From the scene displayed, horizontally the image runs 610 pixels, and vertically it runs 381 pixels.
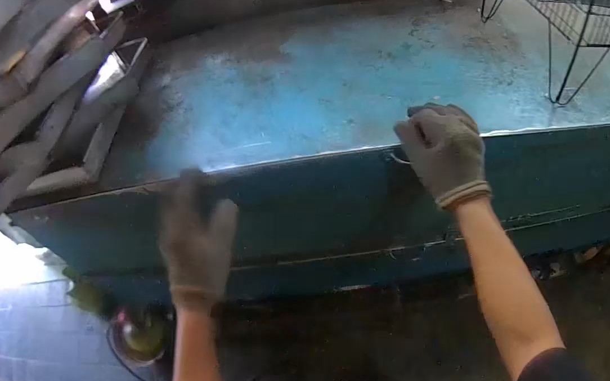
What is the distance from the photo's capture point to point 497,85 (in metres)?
0.57

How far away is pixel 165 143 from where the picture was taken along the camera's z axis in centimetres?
63.3

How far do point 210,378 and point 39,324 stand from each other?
2525 millimetres

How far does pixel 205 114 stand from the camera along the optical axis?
25.87 inches

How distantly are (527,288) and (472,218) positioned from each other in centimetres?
12.1

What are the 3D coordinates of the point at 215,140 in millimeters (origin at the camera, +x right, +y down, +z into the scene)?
(-160, -88, 606)

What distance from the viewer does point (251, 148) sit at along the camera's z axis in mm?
578

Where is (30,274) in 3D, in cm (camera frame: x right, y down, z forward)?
(-224.7, 65.5, 213.2)

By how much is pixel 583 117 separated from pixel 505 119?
17.6cm

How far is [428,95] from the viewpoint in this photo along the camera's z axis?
588 millimetres

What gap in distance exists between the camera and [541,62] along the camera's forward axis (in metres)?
0.59

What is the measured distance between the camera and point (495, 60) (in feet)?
2.01

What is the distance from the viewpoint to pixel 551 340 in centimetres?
31.5

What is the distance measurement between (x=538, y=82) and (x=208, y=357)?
756mm

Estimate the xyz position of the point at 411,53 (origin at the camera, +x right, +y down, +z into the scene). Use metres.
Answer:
(0.213, -0.280, 0.654)

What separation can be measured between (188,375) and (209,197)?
249 mm

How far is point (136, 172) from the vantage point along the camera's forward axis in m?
0.60

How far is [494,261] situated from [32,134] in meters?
0.77
